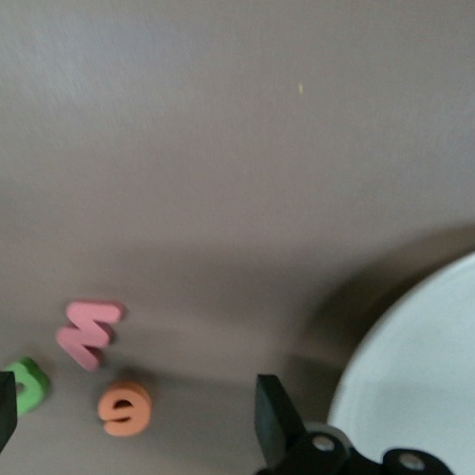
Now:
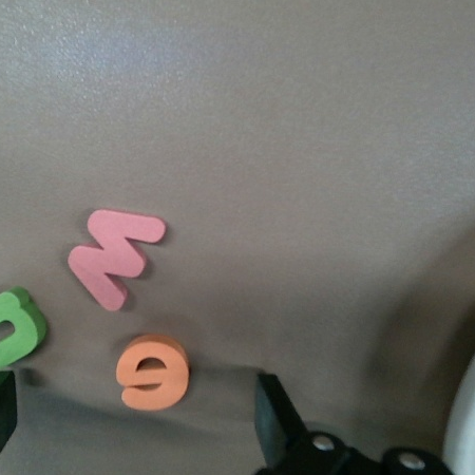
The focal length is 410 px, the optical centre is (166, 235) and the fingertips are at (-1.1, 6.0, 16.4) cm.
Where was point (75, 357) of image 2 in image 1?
[69, 404]
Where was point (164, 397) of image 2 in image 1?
[134, 426]
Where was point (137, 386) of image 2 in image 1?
[114, 420]
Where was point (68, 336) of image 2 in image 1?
[62, 391]
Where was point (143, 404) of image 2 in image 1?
[120, 432]
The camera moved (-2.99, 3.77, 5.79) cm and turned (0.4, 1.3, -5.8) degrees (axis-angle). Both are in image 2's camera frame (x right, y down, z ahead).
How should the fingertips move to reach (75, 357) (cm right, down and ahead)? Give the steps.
Match in image 1: (69, 404)
Lens distortion: small
Corrected for the turn = (69, 404) rotated by (-0.4, -1.3, 5.8) degrees = (42, 397)
Parallax in y = 397 - 357 = 40 px
Pixels from centre = 397 - 235 = 162 px
Depth = (focal length * move down - pixels from centre * move ahead) / parallax = (410 * 3.77 - 162 * 5.79) / 40 = (1545.7 - 937.98) / 40 = 607.72 / 40 = 15.2 cm
Right of the camera = (x - centre x) * depth / focal length = (75 - 166) * 15.2 / 410 = -3.4 cm
Down from the camera = (y - centre y) * depth / focal length = (357 - 235) * 15.2 / 410 = 4.5 cm
Offset = (right, down, depth) - fingertips = (-3.4, 4.5, 15.2) - (-1.1, 6.0, 16.4) = (-2.3, -1.5, -1.2) cm
Is that point where the fingertips would close? maybe
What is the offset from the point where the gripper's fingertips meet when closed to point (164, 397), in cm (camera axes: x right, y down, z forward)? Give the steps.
Match in image 1: (134, 426)
Lens distortion: small
Corrected for the turn = (134, 426) rotated by (-0.4, -1.3, 5.8) degrees = (105, 425)
Parallax in x = 105 - 164 = -59 px
Pixels from centre = 105 - 166 = -61 px
Depth = (focal length * move right - pixels from centre * move ahead) / parallax = (410 * (-2.99) - (-61) * 5.79) / (-59) = (-1225.9 - (-353.19)) / (-59) = -872.71 / (-59) = 14.8 cm
Right of the camera = (x - centre x) * depth / focal length = (164 - 166) * 14.8 / 410 = -0.1 cm
Down from the camera = (y - centre y) * depth / focal length = (397 - 235) * 14.8 / 410 = 5.8 cm
Offset = (right, down, depth) - fingertips = (-0.1, 5.8, 14.8) - (-1.1, 6.0, 16.4) = (1.0, -0.2, -1.6) cm
Is that point where the fingertips would close? yes
